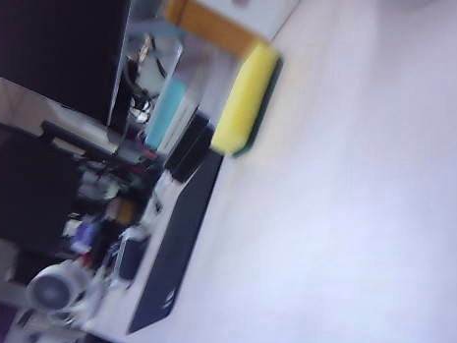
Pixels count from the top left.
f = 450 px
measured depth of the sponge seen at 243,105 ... 457 millimeters
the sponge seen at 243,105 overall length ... 119 millimeters
